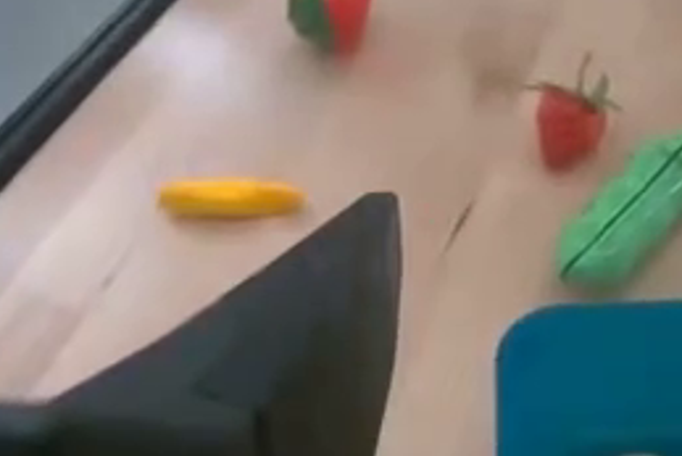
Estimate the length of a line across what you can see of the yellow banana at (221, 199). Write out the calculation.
Real size ~ 6.5 cm
Opposite edges: (159, 199), (301, 199)
Size in the image = 301 - 159 = 142 px
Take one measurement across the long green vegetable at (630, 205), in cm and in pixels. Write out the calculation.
Real size ~ 2.9 cm
Opposite edges: (608, 185), (664, 237)
Size in the image = sqrt((664 - 608)**2 + (237 - 185)**2) = 76 px
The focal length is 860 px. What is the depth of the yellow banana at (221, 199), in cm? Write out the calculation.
Depth = focal length * real size / size in the image = 860 * 6.5 / 142 = 39.4 cm
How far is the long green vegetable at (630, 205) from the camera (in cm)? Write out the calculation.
Depth = focal length * real size / size in the image = 860 * 2.9 / 76 = 32.8 cm
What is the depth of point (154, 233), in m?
0.389
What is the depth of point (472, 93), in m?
0.432
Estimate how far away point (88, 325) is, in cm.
35.4
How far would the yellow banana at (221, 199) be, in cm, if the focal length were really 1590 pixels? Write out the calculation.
Depth = focal length * real size / size in the image = 1590 * 6.5 / 142 = 72.8 cm
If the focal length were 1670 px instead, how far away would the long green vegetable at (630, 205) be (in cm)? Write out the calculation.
Depth = focal length * real size / size in the image = 1670 * 2.9 / 76 = 63.7 cm
